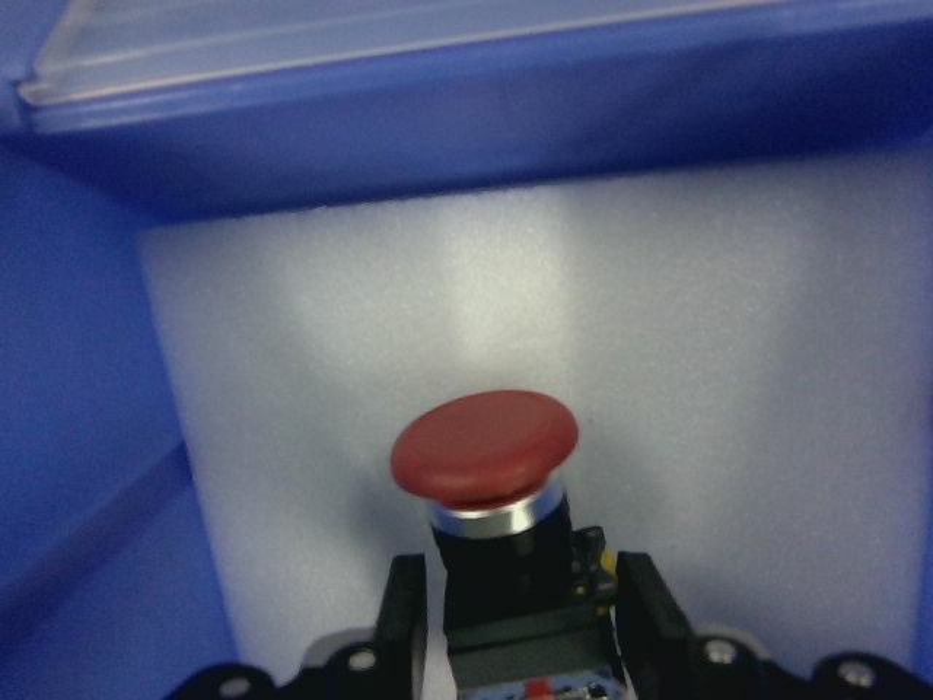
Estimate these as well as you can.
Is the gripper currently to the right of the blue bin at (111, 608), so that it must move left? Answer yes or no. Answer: Yes
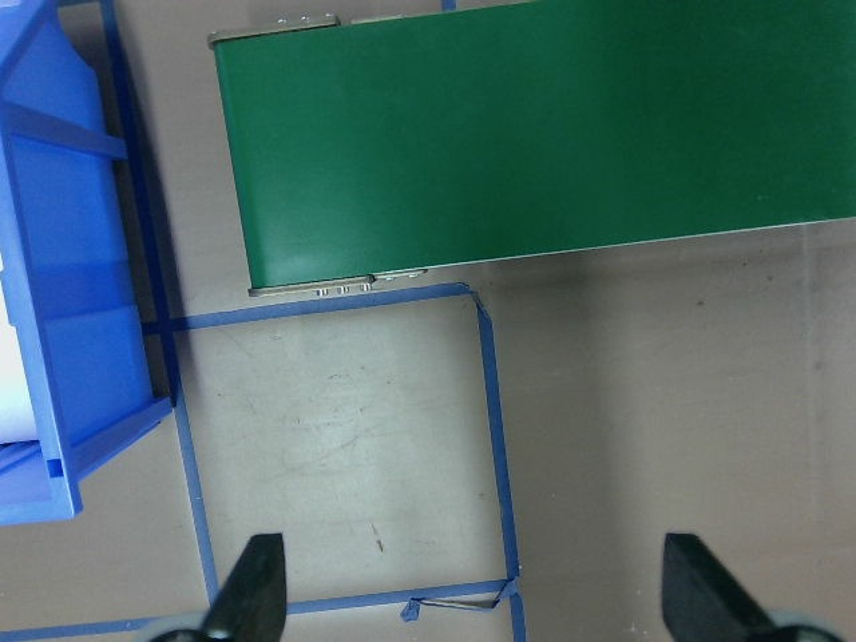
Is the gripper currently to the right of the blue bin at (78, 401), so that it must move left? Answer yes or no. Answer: Yes
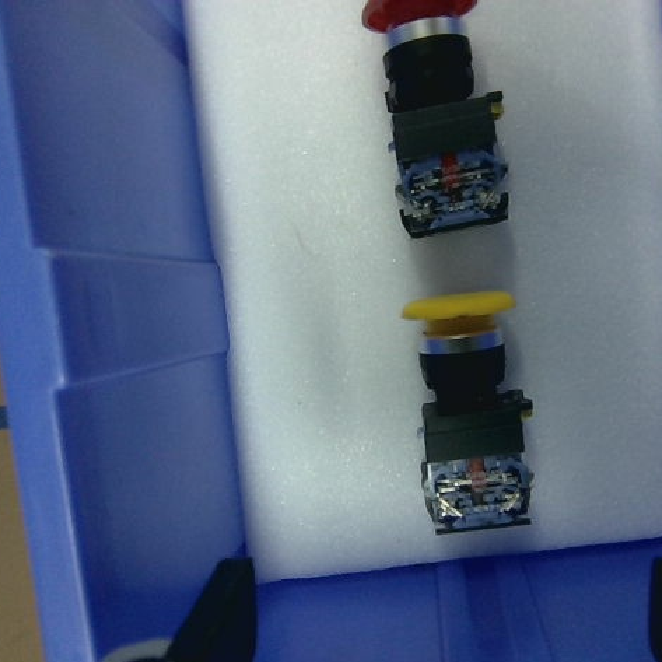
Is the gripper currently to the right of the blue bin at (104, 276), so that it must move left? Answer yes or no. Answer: Yes
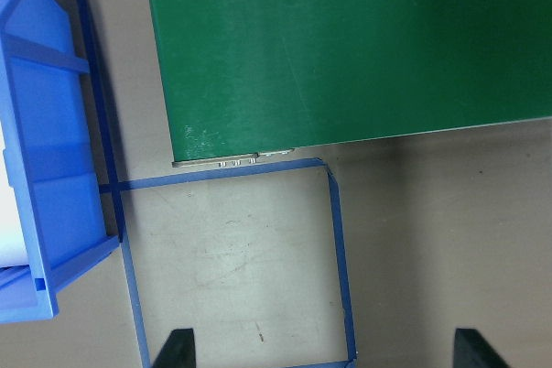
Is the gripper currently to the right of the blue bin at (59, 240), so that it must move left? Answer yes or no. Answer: Yes
